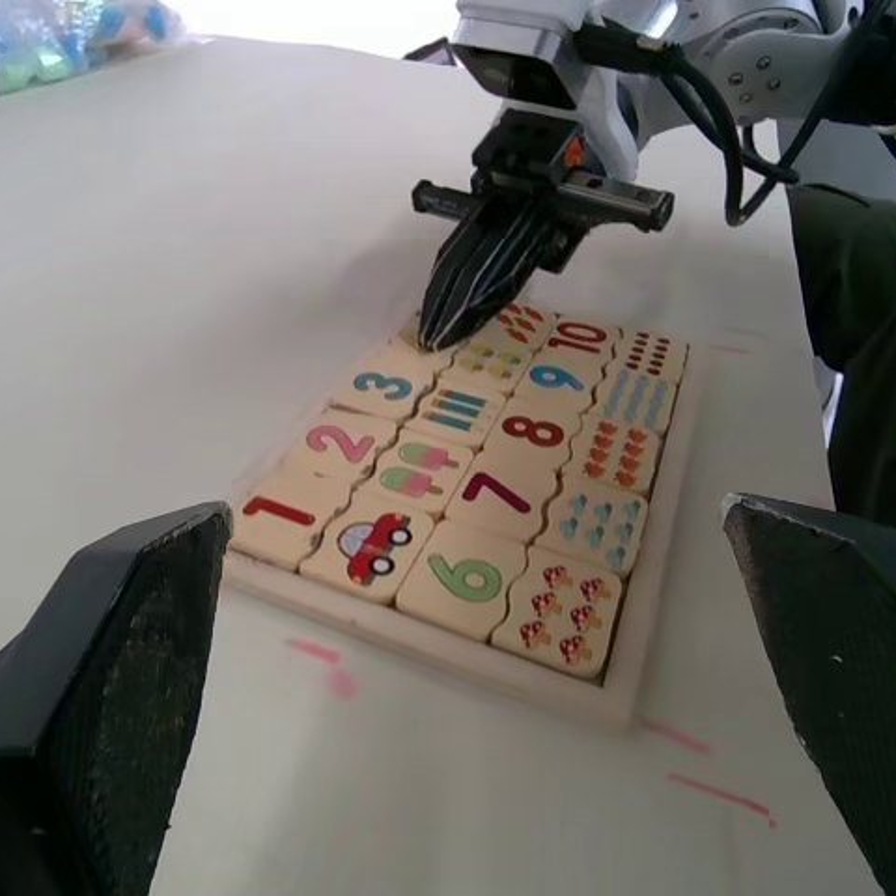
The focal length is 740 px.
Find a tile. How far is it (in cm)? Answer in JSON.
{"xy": [467, 568], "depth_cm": 20.6}
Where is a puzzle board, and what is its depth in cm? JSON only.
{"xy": [471, 512], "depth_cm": 22.4}
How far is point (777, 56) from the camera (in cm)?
32.1
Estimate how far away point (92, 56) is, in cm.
63.7
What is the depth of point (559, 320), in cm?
32.5
